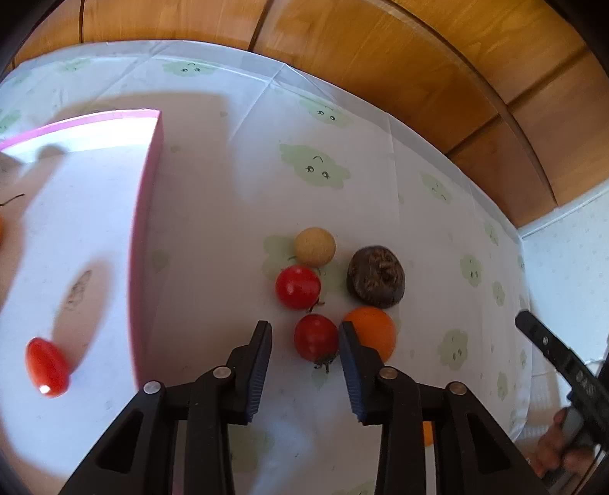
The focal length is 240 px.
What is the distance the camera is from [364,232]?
0.635 ft

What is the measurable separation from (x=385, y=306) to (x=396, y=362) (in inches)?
2.00

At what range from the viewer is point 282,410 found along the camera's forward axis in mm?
116

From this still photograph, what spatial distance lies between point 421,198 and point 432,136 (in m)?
0.19

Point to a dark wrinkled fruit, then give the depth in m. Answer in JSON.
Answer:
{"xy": [375, 276], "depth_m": 0.154}

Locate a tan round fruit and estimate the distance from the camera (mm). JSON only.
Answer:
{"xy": [314, 245], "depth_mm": 146}

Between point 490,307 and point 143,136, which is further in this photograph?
point 490,307

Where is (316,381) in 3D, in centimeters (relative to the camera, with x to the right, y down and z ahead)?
(0.7, 8.4, 13.2)

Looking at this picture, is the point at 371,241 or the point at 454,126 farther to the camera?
the point at 454,126

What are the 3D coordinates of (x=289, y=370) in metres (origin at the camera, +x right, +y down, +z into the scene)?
(-0.009, 0.074, 0.128)

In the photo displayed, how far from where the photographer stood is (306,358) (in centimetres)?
12.2

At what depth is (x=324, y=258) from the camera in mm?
150

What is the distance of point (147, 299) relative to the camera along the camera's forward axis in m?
0.11

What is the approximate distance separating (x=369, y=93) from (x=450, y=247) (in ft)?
0.85

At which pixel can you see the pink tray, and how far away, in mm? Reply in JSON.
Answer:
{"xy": [107, 218], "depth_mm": 107}

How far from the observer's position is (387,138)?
0.27 metres

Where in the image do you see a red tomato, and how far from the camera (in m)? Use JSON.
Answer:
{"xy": [315, 342], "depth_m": 0.120}

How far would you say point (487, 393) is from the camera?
202 millimetres

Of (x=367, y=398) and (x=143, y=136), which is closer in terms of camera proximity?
(x=367, y=398)

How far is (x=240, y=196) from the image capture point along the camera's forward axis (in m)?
0.16

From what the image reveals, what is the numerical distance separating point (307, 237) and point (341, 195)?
2.81 inches

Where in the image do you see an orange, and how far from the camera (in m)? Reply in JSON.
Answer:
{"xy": [373, 333], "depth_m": 0.127}
